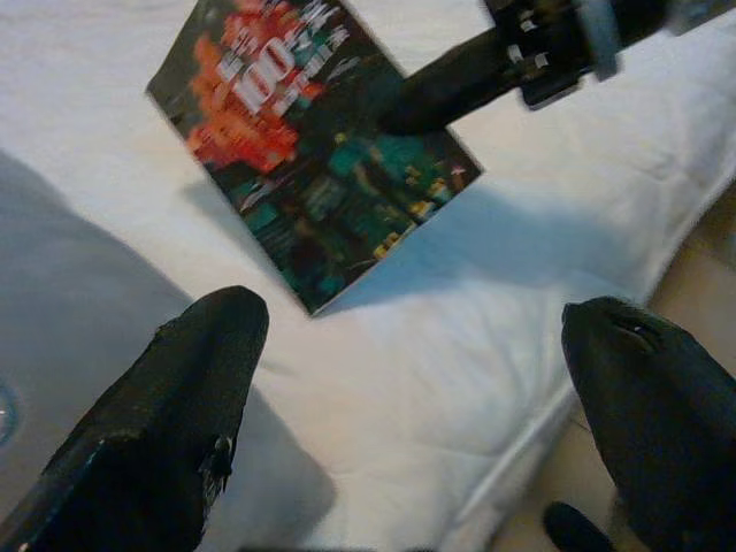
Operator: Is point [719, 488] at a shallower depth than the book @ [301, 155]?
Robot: Yes
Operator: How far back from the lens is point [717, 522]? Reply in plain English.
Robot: Somewhere near 6.1 centimeters.
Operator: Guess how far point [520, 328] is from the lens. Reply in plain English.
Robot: The depth is 34.6 centimeters.
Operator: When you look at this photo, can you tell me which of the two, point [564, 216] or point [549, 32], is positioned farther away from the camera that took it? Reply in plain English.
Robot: Point [564, 216], I'd say.
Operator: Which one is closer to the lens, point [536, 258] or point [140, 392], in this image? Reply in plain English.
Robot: Point [140, 392] is closer to the camera.
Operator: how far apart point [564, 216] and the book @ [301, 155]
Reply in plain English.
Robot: About 23.3 centimeters.
